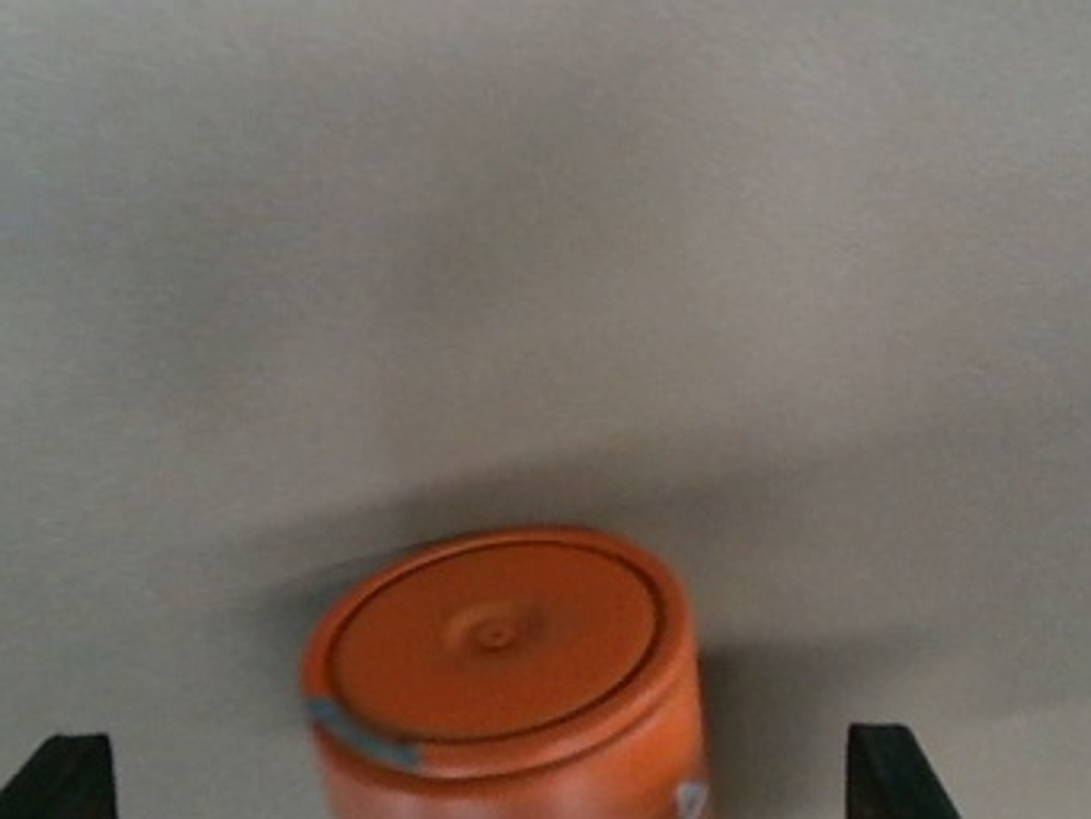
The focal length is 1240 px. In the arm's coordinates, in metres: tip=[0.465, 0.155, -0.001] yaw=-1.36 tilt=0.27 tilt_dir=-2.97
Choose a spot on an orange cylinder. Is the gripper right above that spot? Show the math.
Orange cylinder: pixel (503, 683)
Where the gripper would land: (489, 757)
Gap right in the image ~ 0.005 m
Gap up in the image ~ 0.027 m
Image right, in the arm's axes = (cos(yaw), sin(yaw)) = (cos(-1.36), sin(-1.36)) = (0.209, -0.978)
Image up, in the arm's axes = (-sin(yaw), cos(yaw)) = (0.978, 0.209)
Move = gap right * image right + gap up * image up = 0.005 * (0.209, -0.978) + 0.027 * (0.978, 0.209) = (0.027, 0.001) m
New position = tip + move = (0.465, 0.155) + (0.027, 0.001) = (0.492, 0.156) m
Distance to move = sqrt(0.027**2 + 0.001**2) = 0.027 m
Lined up (within 0.02 m)? 0.027 >= 0.02, so no
